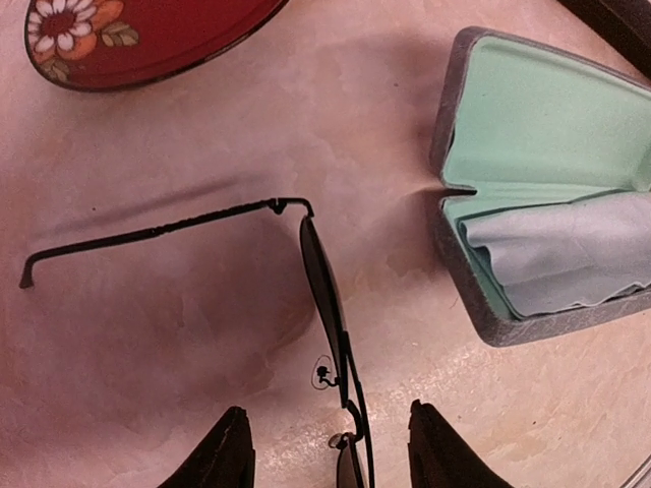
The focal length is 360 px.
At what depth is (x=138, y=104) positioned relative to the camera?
14.4 centimetres

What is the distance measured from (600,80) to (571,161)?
5.0 cm

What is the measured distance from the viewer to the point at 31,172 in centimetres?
13.5

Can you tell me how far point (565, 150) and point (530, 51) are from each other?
0.225 ft

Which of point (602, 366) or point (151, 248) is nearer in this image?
point (151, 248)

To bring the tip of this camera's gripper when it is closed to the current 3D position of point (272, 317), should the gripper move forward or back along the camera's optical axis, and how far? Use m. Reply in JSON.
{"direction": "forward", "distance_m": 0.050}

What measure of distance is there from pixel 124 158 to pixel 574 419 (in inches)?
10.83

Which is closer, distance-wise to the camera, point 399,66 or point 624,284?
point 624,284

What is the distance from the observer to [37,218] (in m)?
0.14

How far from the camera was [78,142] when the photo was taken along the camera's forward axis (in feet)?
0.46

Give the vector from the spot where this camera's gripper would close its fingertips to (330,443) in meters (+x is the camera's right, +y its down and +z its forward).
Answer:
(0.000, 0.038, 0.049)

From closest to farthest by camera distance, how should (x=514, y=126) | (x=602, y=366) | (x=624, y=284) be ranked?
(x=624, y=284), (x=514, y=126), (x=602, y=366)

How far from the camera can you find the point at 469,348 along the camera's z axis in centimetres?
15.3

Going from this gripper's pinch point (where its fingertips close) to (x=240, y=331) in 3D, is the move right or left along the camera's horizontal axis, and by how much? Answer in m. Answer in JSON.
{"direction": "left", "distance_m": 0.037}

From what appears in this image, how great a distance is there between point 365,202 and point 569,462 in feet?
0.66

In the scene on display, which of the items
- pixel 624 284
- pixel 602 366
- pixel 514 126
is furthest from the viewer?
pixel 602 366

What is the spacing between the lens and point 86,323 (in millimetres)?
135

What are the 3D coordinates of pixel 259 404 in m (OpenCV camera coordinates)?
(-0.028, 0.068, 0.142)

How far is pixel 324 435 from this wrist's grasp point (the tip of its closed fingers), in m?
0.06

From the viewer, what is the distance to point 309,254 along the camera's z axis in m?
0.14

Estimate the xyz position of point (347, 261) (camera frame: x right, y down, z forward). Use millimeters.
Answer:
(9, 7, 149)

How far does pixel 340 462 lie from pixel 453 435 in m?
0.09

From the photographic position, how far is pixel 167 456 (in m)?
0.14

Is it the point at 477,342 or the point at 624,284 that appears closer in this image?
the point at 624,284

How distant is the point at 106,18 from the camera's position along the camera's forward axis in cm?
13.6

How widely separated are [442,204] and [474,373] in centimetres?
8.1

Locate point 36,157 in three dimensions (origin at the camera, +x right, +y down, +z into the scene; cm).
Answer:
(-14.6, -4.4, 13.6)
